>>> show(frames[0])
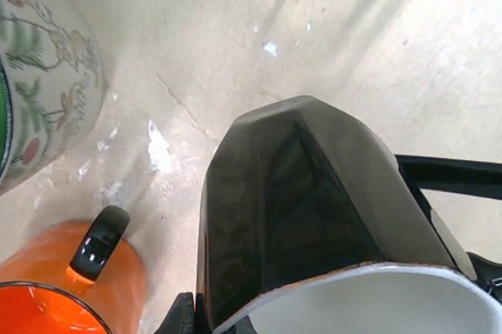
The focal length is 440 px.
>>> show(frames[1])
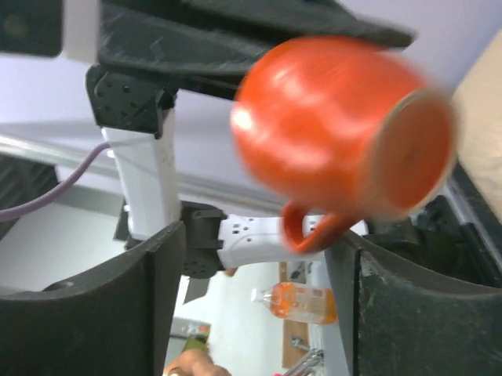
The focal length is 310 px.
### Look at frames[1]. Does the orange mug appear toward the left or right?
right

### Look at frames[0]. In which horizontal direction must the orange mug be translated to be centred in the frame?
right

